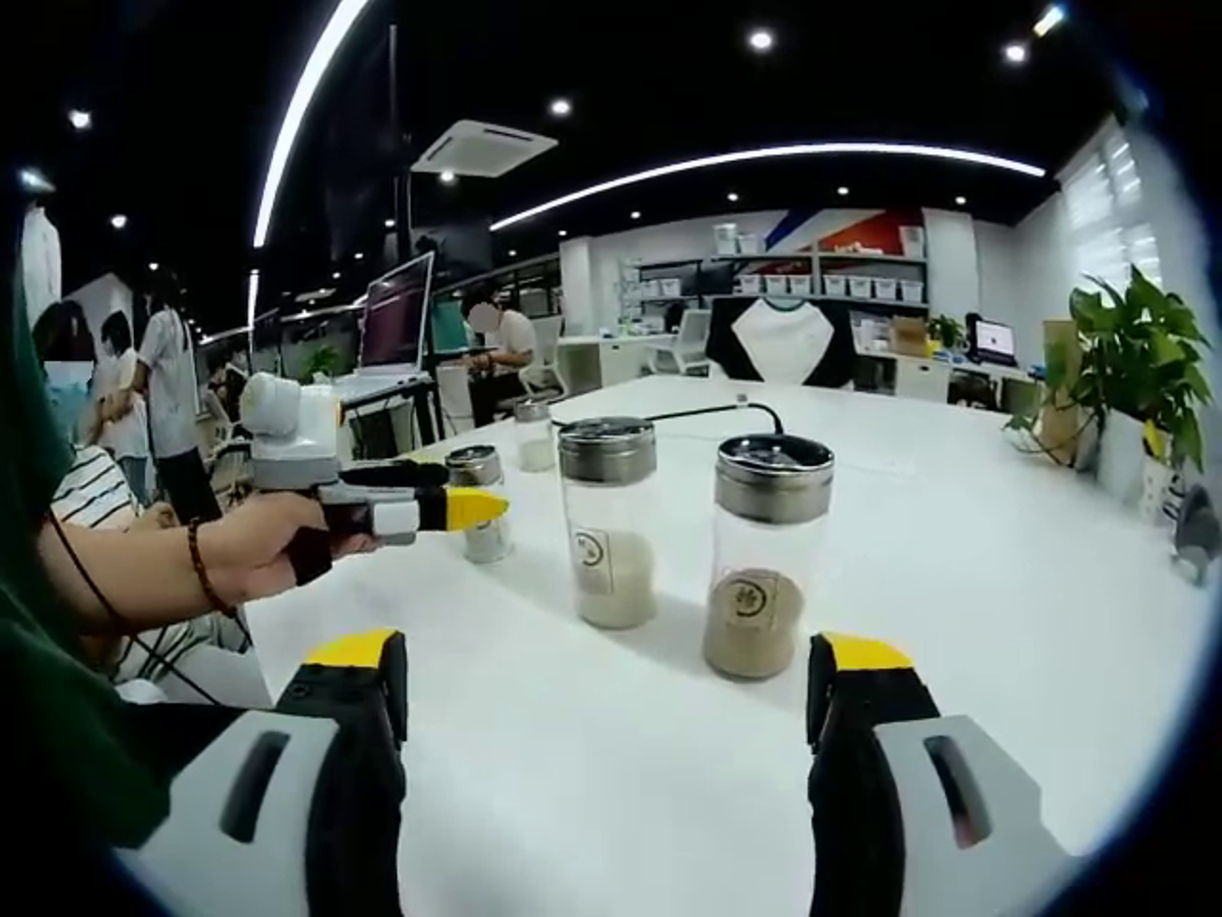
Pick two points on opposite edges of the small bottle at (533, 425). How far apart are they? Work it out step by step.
True span ≈ 8.8 cm
Edges: (531, 399), (538, 470)
Apparent span = √((538 − 531)² + (470 − 399)²) = 71 px
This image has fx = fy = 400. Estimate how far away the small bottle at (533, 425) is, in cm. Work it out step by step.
Depth = focal length × true span ÷ apparent span = 400 × 8.8 ÷ 71 = 49.6 cm
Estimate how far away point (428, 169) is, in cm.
250.0
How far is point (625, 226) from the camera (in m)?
5.595
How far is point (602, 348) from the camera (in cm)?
362.0
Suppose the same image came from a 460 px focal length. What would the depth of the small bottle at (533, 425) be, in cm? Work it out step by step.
Depth = focal length × true span ÷ apparent span = 460 × 8.8 ÷ 71 = 57.0 cm
